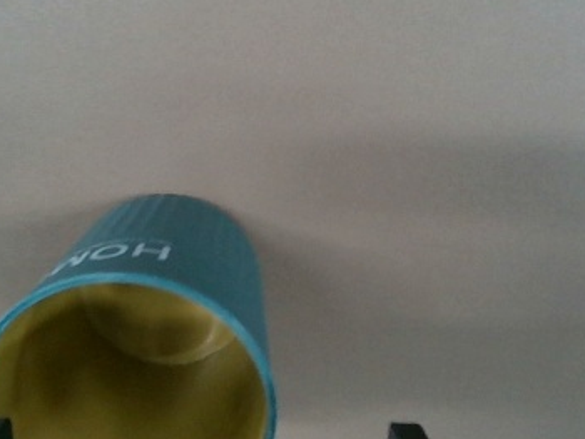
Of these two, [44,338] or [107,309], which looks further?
[107,309]

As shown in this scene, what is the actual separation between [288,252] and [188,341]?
2.21 inches

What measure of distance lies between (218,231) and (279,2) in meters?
0.09

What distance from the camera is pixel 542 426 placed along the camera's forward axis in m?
0.29

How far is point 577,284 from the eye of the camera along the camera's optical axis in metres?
0.28

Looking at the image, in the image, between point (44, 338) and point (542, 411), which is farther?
point (542, 411)

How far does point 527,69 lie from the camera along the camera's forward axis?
9.84 inches

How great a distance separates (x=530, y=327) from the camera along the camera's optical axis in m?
0.28

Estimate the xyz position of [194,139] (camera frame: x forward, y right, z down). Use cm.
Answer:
(25.0, -3.8, -3.1)

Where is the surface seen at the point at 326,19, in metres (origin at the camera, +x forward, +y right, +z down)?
(0.240, 0.013, -0.075)

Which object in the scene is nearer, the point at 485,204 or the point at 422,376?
the point at 485,204

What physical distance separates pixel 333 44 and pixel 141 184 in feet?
0.30

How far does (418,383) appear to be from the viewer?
285 millimetres

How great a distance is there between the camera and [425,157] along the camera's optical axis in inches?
10.13

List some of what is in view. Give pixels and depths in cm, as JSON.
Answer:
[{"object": "cup", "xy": [136, 374], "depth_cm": 25.9}]

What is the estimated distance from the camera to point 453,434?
0.29 metres

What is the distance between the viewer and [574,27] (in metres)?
0.25

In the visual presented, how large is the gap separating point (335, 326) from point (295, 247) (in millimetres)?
39
